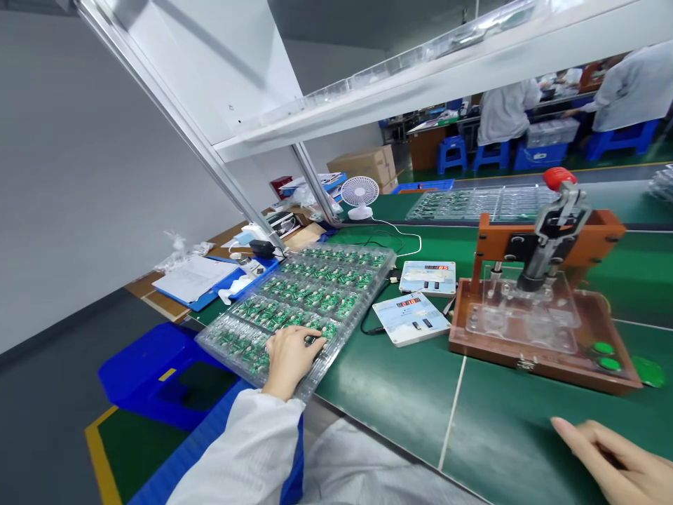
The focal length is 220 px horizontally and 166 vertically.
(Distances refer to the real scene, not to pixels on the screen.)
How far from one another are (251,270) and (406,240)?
522 millimetres

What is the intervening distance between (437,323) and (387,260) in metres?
0.245

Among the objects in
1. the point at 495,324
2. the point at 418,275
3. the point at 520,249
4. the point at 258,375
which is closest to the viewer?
the point at 520,249

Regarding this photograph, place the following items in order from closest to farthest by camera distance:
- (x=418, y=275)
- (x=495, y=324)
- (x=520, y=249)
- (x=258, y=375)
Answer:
1. (x=520, y=249)
2. (x=495, y=324)
3. (x=258, y=375)
4. (x=418, y=275)

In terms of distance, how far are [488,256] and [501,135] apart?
11.217ft

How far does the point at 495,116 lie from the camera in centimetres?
253.7

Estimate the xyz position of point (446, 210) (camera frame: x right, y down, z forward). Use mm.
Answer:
(419, -215, 850)

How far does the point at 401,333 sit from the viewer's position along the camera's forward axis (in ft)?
1.388

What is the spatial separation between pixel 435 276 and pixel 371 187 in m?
0.563

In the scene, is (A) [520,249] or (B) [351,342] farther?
(B) [351,342]

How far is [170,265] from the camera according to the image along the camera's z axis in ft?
3.376

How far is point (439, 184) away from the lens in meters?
2.302

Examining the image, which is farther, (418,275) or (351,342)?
(418,275)

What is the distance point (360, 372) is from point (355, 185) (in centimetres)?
81.2

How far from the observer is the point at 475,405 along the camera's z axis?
325mm

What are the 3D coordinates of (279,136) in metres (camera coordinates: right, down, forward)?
(-0.115, -0.309, 0.437)

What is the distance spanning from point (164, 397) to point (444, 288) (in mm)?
1241

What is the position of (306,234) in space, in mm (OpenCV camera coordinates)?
(-139, -111, 1002)

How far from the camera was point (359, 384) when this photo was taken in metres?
0.384

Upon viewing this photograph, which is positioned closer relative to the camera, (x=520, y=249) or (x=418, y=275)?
(x=520, y=249)

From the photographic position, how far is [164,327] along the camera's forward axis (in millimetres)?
1044

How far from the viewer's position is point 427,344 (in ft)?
1.382

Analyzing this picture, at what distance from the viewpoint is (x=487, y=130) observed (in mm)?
2650
